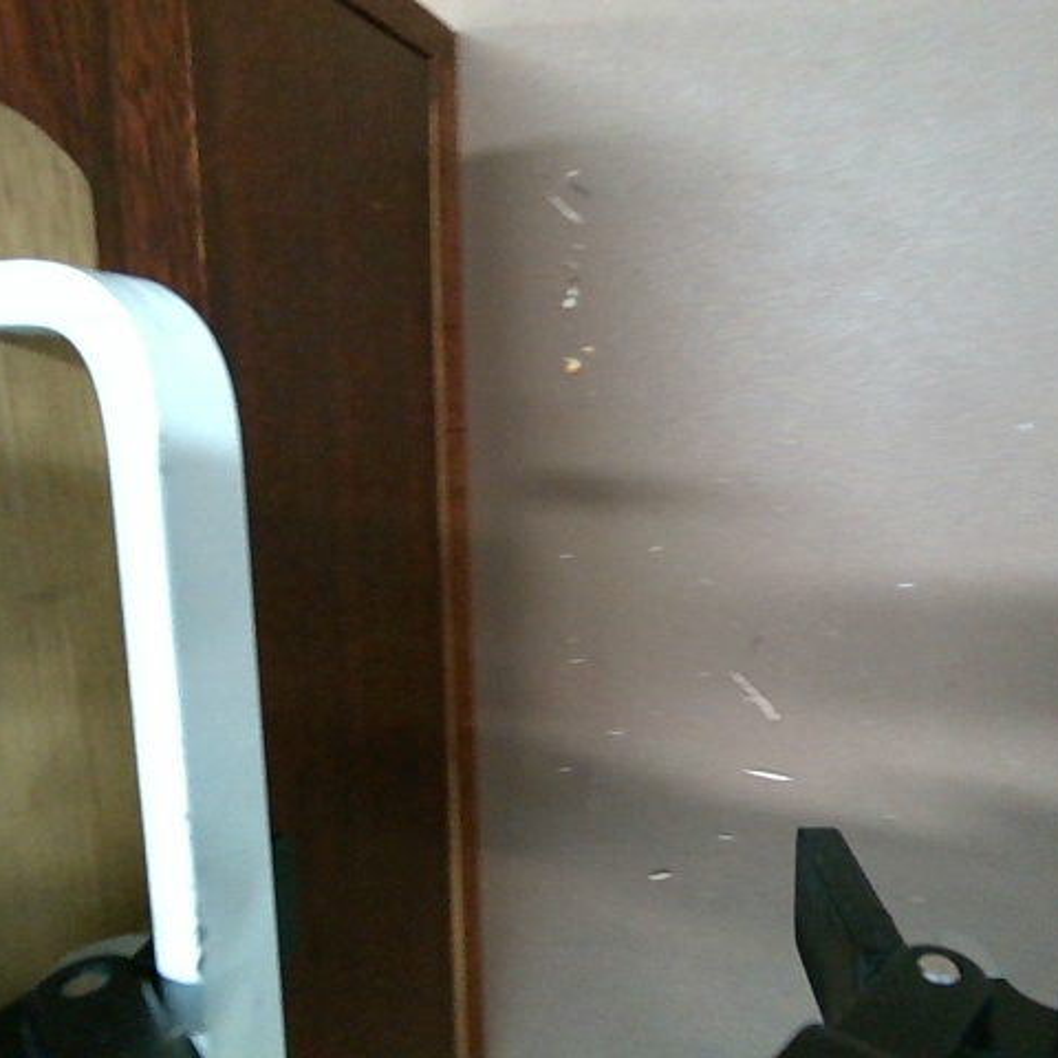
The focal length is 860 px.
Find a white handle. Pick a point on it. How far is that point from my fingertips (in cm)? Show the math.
Where the fingertips would meet: pixel (548, 861), depth ≈ 16.4 cm
White handle: pixel (150, 358), depth ≈ 10.4 cm
Forward = object depth - fingertip depth = 10.4 - 16.4 = -6.0 cm
Right of the fingertips ≈ -4.5 cm
Down from the fingertips ≈ -8.4 cm
Straight-line distance = √(forward² + right² + down²) = √((-6.0)² + (-4.5)² + (-8.4)²) = 11.3 cm
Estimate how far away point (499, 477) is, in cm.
25.6
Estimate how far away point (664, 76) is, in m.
0.220
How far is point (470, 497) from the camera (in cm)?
26.1
